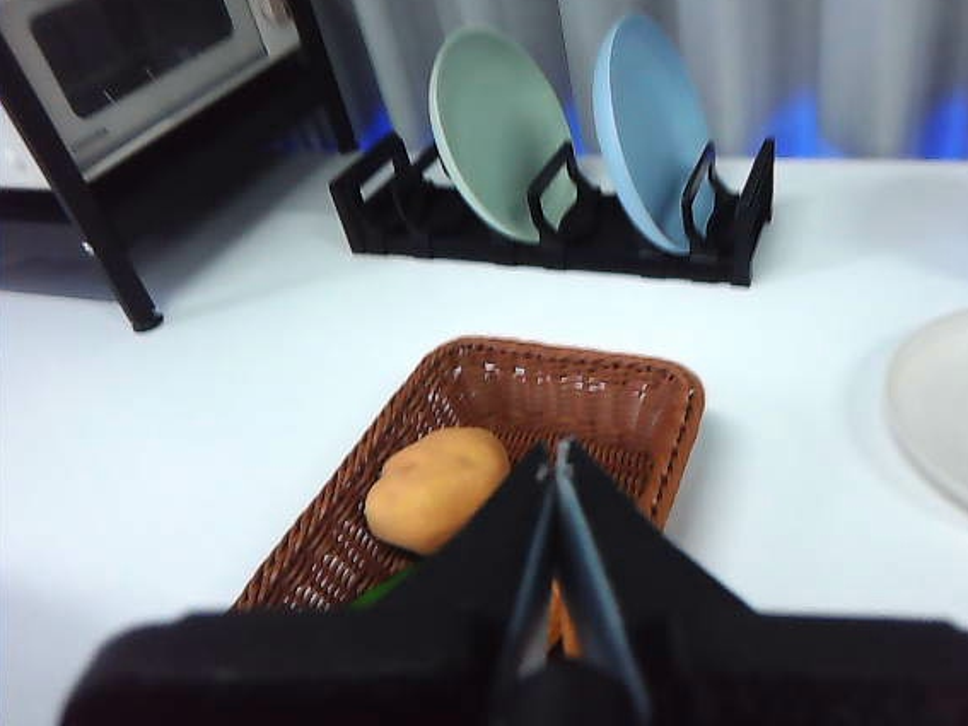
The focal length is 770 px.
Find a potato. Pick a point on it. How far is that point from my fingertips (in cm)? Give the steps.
Where the fingertips would meet: pixel (562, 498), depth ≈ 12.3 cm
Potato: pixel (436, 485), depth ≈ 41.3 cm
Ahead = object depth − fingertip depth = 41.3 − 12.3 = 29.0 cm
Right of the fingertips ≈ -6.6 cm
Down from the fingertips ≈ 6.3 cm
Straight-line distance = √(ahead² + right² + down²) = √(29.0² + (-6.6)² + 6.3²) = 30.4 cm
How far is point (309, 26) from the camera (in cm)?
85.9
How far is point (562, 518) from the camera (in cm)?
10.8
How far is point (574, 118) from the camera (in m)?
0.85
